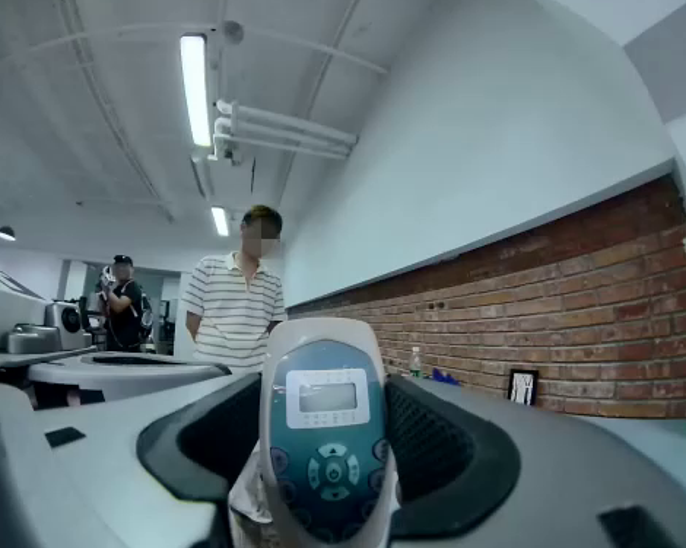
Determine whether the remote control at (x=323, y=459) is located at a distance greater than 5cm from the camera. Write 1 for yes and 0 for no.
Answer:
1
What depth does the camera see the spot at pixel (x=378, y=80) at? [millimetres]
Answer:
Close to 1572mm.
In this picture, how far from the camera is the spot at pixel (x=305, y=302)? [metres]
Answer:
3.189m or so.
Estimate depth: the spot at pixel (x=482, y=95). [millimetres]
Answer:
It's 733mm away.
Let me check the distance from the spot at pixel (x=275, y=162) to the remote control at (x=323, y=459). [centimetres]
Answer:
311.7cm
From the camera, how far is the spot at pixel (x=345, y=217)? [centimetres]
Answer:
Somewhere near 205.5cm.
